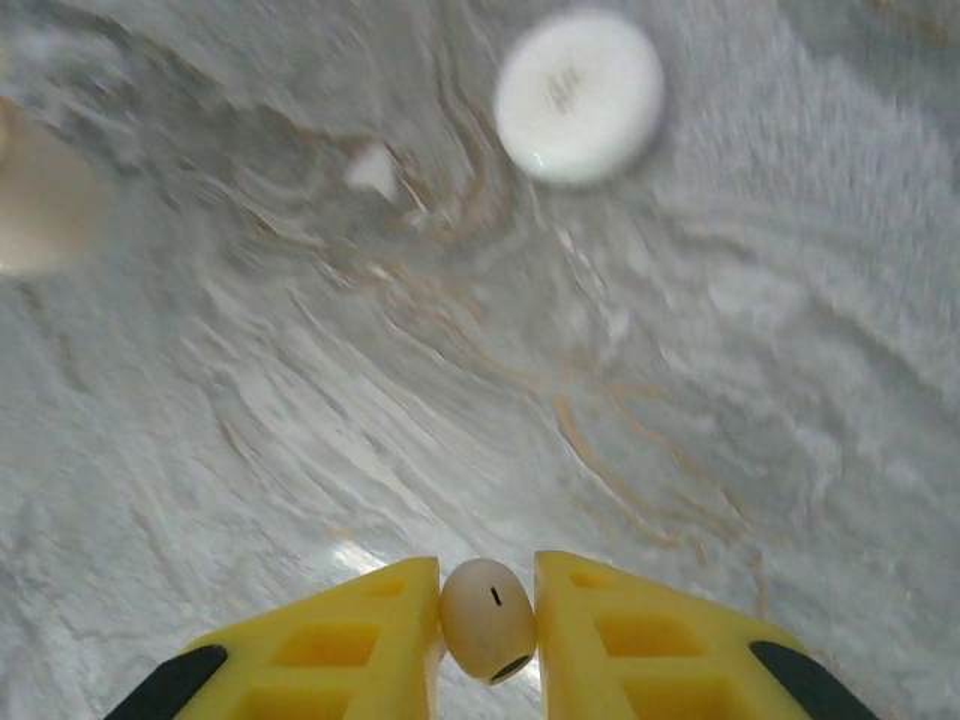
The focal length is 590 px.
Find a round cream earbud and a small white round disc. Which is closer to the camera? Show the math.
Round cream earbud: pixel (488, 623), depth: about 8.8 cm
Small white round disc: pixel (578, 104), depth: about 16.1 cm
Depths: 8.8 < 16.1
Answer: round cream earbud
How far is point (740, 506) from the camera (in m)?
0.154
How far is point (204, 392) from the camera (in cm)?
23.0
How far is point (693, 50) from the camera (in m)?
0.171
